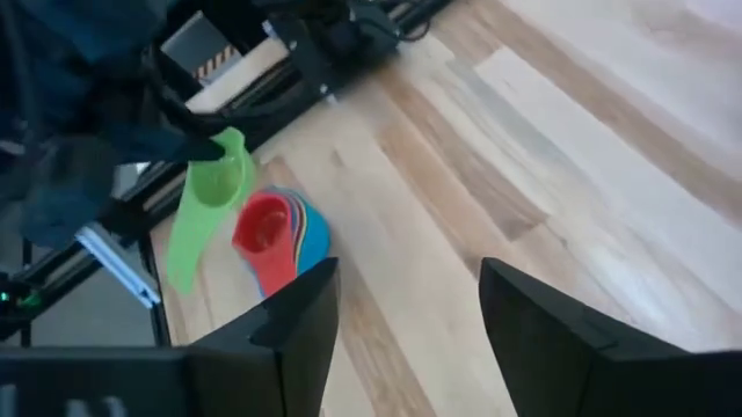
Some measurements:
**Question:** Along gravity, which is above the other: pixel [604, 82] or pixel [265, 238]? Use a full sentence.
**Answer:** Of pixel [604, 82] and pixel [265, 238], pixel [265, 238] is higher.

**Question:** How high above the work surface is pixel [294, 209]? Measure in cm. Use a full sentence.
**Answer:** Measured up from the work surface, pixel [294, 209] is at 5.7 centimetres.

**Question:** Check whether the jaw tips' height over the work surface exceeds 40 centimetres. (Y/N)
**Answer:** N

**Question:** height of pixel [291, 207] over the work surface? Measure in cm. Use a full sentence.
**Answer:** Relative to the work surface, the height of pixel [291, 207] is 5.9 centimetres.

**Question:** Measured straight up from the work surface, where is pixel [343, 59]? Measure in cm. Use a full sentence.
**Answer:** Relative to the work surface, the height of pixel [343, 59] is 2.5 centimetres.

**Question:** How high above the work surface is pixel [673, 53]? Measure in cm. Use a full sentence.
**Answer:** Relative to the work surface, the height of pixel [673, 53] is 0.0 centimetres.

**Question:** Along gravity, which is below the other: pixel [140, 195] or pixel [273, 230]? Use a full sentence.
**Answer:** The one that's lower is pixel [140, 195].

